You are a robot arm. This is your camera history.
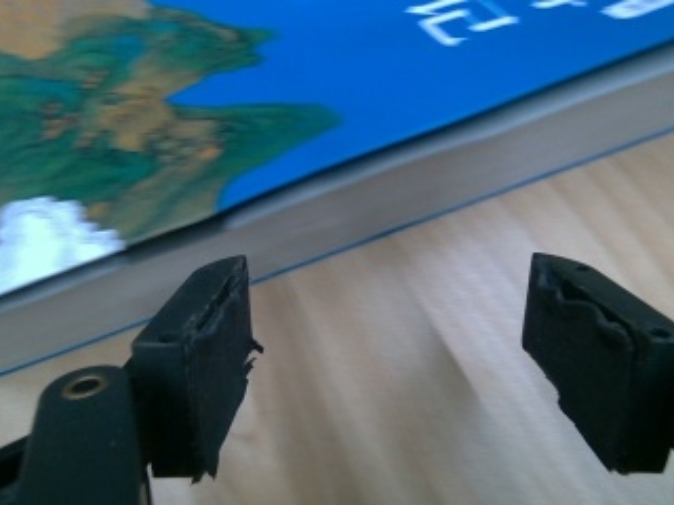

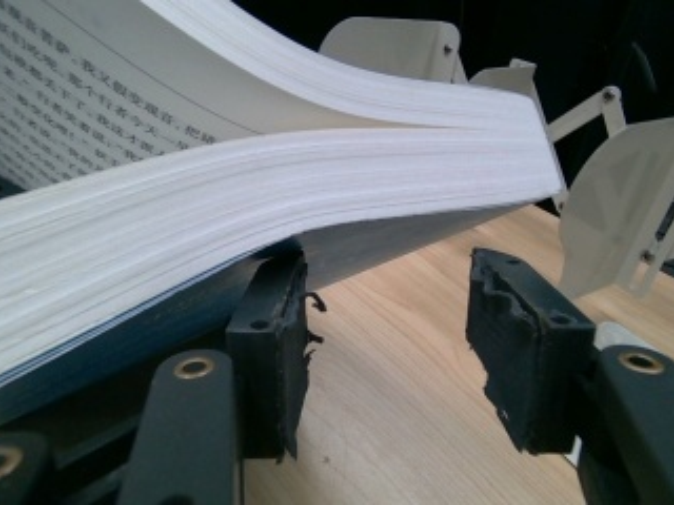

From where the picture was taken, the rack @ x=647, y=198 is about 0.298 m away.
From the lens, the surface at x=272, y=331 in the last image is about 0.071 m away.
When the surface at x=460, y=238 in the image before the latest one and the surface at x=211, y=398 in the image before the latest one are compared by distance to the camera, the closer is the surface at x=211, y=398 in the image before the latest one.
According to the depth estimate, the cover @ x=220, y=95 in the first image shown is 0.124 m from the camera.
